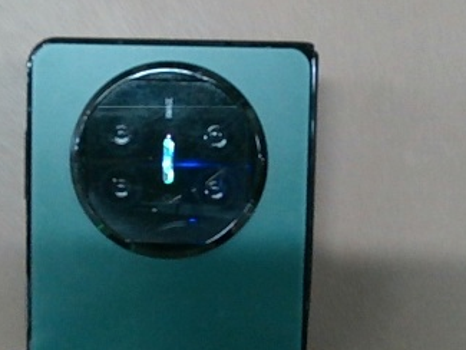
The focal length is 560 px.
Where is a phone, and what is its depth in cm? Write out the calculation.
Position in the image: (171, 147)
Edge pixels: (29, 269), (309, 274)
Span in the image = √((309 − 29)² + (274 − 269)²) = 280 px
Real span ≈ 6.6 cm
Distance = focal length × real span ÷ span in the image = 560 × 6.6 ÷ 280 = 13.2 cm
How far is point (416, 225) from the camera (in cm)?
16.1
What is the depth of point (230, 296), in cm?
13.2
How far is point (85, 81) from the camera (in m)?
0.13
